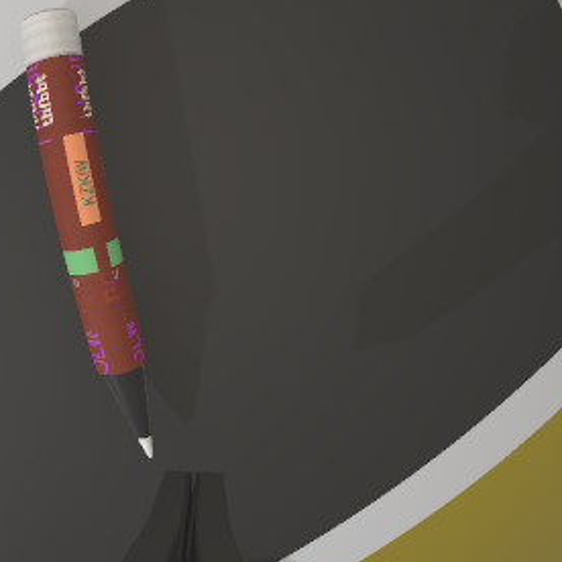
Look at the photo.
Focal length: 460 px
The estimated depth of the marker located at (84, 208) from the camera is 0.113 meters.
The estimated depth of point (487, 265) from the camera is 0.176 meters.
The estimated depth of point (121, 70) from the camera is 0.121 meters.
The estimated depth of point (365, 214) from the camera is 0.155 meters.
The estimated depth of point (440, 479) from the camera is 0.204 meters.
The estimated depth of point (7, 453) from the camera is 0.140 meters.
